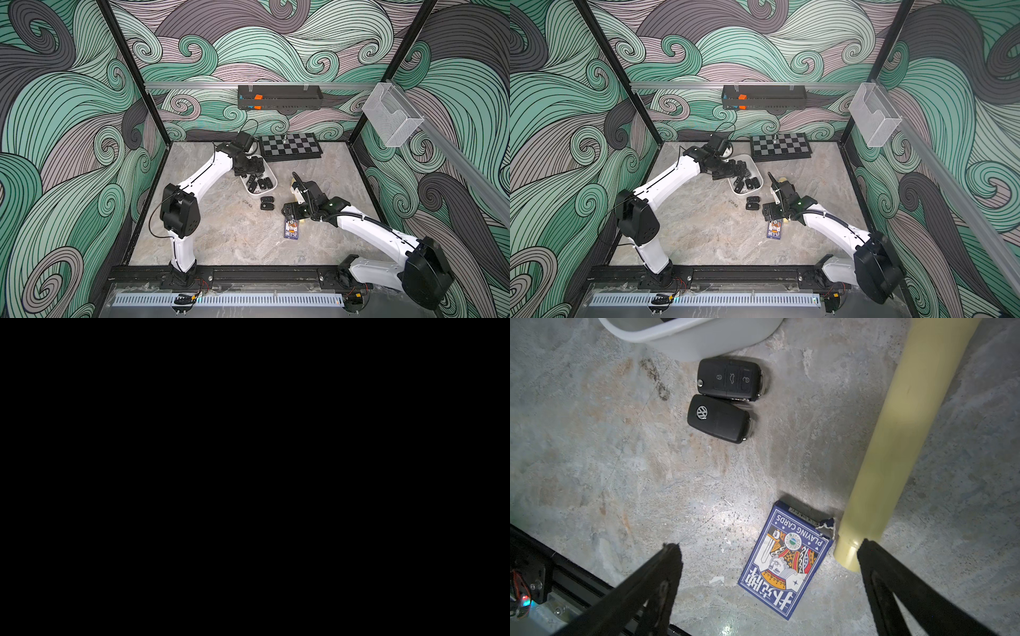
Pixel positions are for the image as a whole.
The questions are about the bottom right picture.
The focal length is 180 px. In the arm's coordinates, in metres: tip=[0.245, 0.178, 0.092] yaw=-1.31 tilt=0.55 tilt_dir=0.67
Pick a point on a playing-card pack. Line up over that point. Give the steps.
Playing-card pack: pixel (785, 559)
Spot straight below the gripper: (786, 538)
Error right in the picture ≈ -0.001 m
Error up in the picture ≈ -0.019 m
Picture right, in the arm's axes = (cos(yaw), sin(yaw)) = (cos(-1.31), sin(-1.31)) = (0.258, -0.966)
Picture up, in the arm's axes = (-sin(yaw), cos(yaw)) = (0.966, 0.258)
Move = error right · picture right + error up · picture up = -0.001 · (0.258, -0.966) + (-0.019) · (0.966, 0.258) = (-0.019, -0.004) m
New position = tip + move = (0.245, 0.178) + (-0.019, -0.004) = (0.226, 0.174) m
Length of the move = √((-0.019)² + (-0.004)²) = 0.019 m
Lined up already (within 0.02 m)? 0.019 < 0.02, so yes
